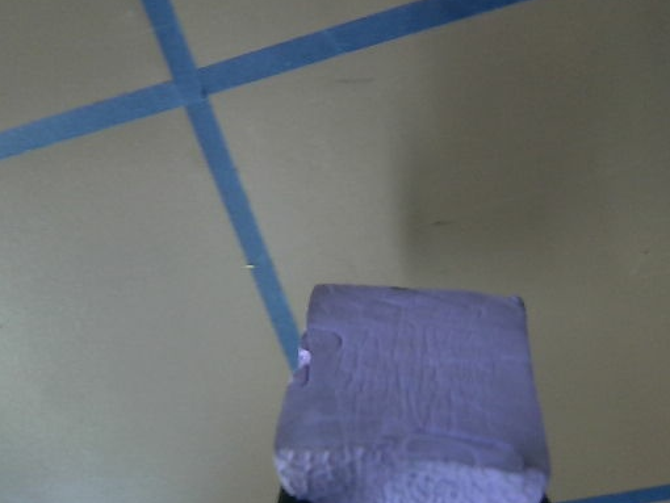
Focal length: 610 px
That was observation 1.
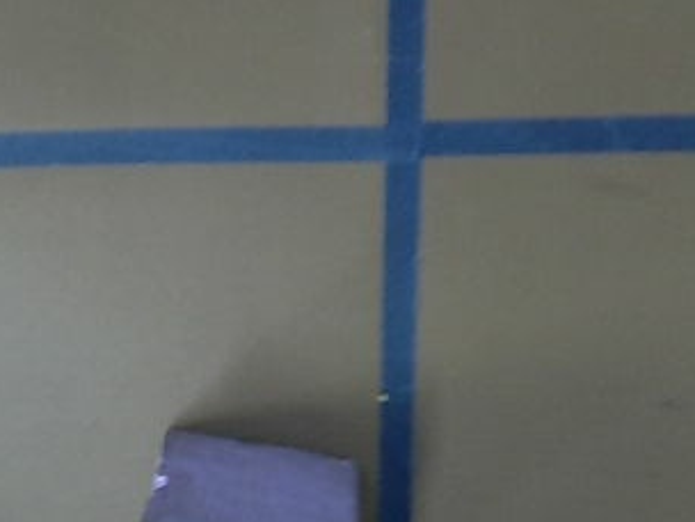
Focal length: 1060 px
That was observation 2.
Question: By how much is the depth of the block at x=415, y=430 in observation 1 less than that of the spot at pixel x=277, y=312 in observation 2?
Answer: 7.9 inches

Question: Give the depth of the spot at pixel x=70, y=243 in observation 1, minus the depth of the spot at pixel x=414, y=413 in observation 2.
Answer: -3.3 inches

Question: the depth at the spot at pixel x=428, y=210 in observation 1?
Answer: about 9.0 inches

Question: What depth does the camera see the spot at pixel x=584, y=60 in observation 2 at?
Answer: about 12.1 inches

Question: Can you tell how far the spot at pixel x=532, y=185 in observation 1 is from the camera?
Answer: about 8.7 inches

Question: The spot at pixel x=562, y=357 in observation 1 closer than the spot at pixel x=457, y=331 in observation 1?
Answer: nope

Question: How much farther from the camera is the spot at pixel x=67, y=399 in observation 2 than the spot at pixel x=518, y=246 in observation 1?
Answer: 3.9 inches

